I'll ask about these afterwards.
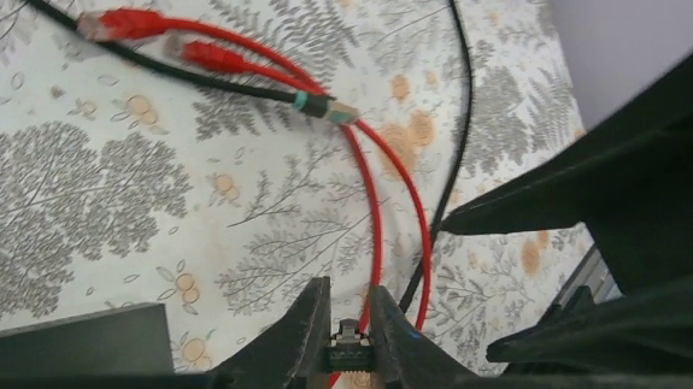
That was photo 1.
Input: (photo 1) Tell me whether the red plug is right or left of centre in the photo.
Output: Left
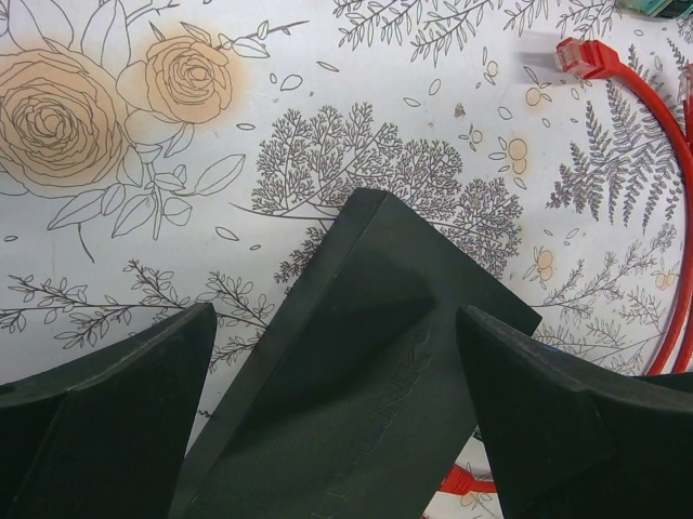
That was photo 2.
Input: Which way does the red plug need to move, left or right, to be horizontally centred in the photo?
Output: Left
